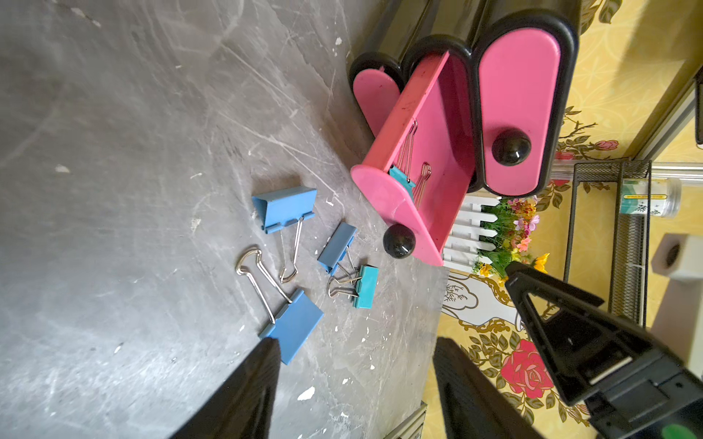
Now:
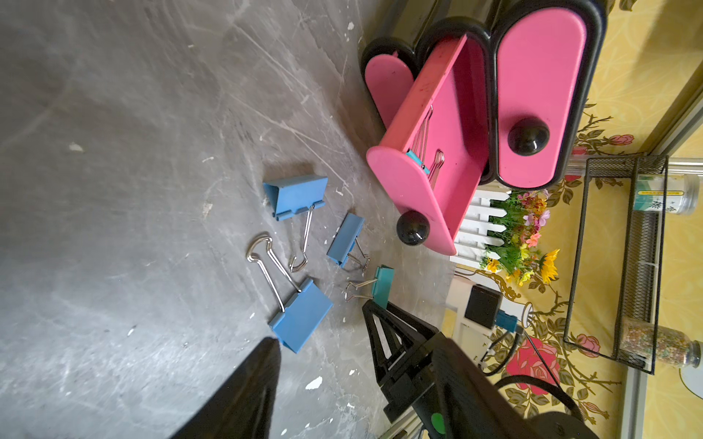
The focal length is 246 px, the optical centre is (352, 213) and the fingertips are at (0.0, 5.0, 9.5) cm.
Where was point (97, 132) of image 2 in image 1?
[84, 153]
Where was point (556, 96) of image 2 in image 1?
[536, 109]
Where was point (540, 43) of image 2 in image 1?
[518, 61]
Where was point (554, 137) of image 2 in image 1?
[536, 148]
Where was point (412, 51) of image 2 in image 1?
[398, 66]
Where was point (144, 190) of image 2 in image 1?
[131, 208]
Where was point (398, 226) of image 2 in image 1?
[385, 239]
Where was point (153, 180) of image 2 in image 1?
[141, 198]
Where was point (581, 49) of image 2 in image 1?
[556, 66]
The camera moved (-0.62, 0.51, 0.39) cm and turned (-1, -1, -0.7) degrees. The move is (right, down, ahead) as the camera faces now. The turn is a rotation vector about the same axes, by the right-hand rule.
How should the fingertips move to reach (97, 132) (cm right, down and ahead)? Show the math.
In image 1: (84, 153)
Lens distortion: small
Corrected for the turn = (84, 153) rotated by (1, 1, 0.7) degrees = (93, 146)
Disparity in y = 146 - 132 = 14 px
Pixels from centre = 146 - 213 = -67 px
Depth = (focal length * move down - pixels from centre * move ahead) / disparity = (246 * 0.51 - (-67) * 0.39) / 14 = (125.46 - (-26.13)) / 14 = 151.59 / 14 = 10.8 cm
Right of the camera ~ -11.3 cm
Down from the camera ~ -3.3 cm
From the fingertips = (right, down, depth) - fingertips = (-11.3, -3.3, 10.8) - (0.0, 5.0, 9.5) = (-11.3, -8.3, 1.3) cm
Between the fingers? no
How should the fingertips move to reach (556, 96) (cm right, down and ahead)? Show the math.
In image 1: (536, 109)
Lens distortion: small, but non-square pixels can throw off triangulation
Estimated depth ~ 19.7 cm
Right of the camera ~ 16.4 cm
Down from the camera ~ -8.8 cm
From the fingertips = (right, down, depth) - fingertips = (16.4, -8.8, 19.7) - (0.0, 5.0, 9.5) = (16.4, -13.8, 10.2) cm
Between the fingers? no
